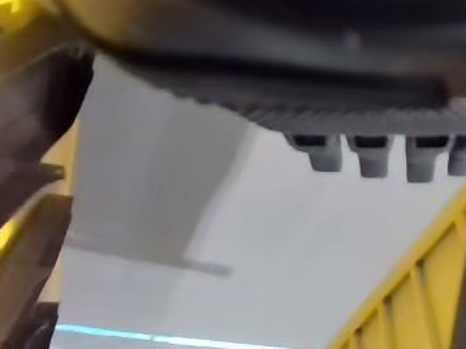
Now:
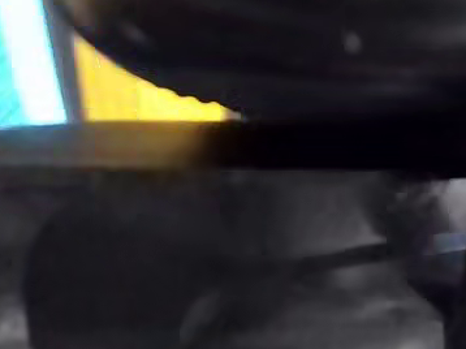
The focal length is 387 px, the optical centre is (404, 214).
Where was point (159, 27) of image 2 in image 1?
on the gripper
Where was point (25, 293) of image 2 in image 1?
out of view
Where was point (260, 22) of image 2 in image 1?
on the gripper
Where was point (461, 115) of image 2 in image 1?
moved
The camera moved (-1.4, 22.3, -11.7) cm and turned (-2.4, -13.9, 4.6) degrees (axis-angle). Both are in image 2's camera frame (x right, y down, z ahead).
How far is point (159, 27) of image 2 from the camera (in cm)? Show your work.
Match in image 1: it moves with the camera, so can't triangulate
Depth ≈ 5.0 cm
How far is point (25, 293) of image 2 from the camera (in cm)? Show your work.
Match in image 1: out of view, so can't triangulate
Depth ≈ 10.9 cm
